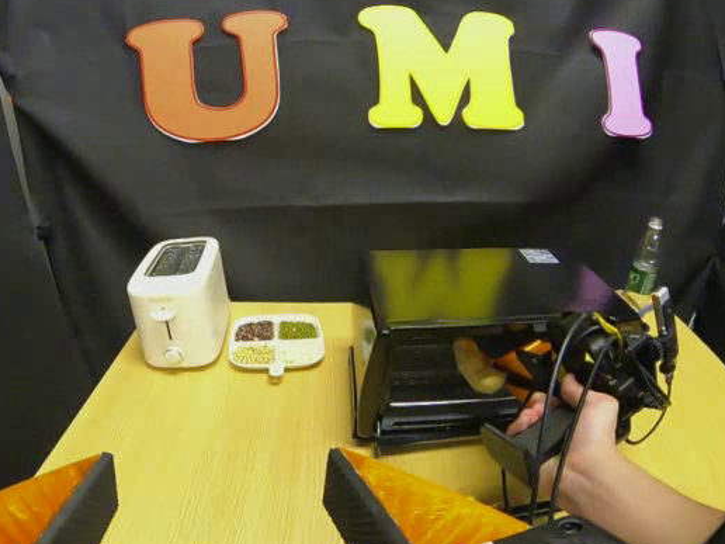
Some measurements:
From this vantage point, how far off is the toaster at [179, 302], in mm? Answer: Around 563mm
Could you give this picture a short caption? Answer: Reaching into a black oven
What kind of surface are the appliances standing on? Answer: A light wooden table
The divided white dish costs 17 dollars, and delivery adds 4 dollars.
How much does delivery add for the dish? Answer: Delivery adds 4 dollars.
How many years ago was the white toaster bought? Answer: The photo can't tell me when the toaster was bought.
